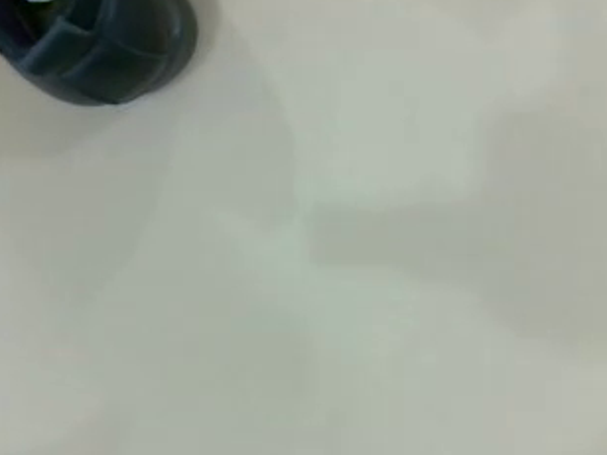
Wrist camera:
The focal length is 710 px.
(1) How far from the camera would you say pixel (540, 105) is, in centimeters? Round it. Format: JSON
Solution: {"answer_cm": 30}
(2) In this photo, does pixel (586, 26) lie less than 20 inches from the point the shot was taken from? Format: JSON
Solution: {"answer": true}
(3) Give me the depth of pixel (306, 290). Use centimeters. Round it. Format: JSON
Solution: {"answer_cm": 34}
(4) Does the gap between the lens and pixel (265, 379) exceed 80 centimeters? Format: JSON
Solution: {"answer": false}
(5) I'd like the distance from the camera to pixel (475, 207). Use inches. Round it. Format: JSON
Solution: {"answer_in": 12}
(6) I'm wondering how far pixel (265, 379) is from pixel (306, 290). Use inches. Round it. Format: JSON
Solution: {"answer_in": 2}
